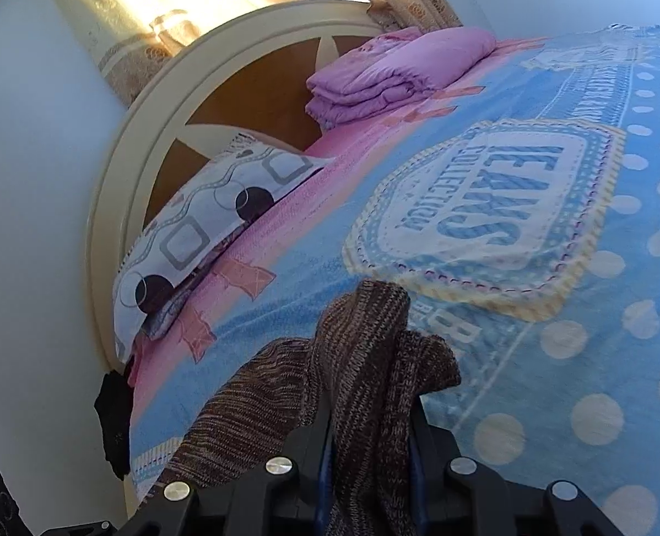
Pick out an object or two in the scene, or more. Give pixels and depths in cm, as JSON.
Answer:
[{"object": "garment", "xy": [363, 353], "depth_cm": 10.3}]

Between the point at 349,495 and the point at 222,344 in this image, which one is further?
the point at 222,344

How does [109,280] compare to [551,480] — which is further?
[109,280]

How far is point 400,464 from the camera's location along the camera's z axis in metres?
0.084

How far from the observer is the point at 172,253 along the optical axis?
0.616 m

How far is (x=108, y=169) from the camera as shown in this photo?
2.609 ft

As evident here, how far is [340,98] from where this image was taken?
36.95 inches

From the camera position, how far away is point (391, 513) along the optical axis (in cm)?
7.6

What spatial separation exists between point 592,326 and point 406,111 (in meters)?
0.672

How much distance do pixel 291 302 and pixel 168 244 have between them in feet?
1.234

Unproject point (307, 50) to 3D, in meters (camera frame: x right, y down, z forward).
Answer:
(-0.101, -0.774, 1.020)

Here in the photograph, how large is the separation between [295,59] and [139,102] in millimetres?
530

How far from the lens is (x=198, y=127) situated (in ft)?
2.988

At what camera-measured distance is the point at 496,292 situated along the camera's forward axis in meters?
0.225

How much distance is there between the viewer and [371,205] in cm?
45.3

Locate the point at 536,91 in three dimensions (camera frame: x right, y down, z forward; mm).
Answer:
(334, -316, 440)

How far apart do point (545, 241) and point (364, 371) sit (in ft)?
0.695

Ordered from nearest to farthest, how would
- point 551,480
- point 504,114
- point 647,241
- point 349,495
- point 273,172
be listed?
point 349,495, point 551,480, point 647,241, point 504,114, point 273,172
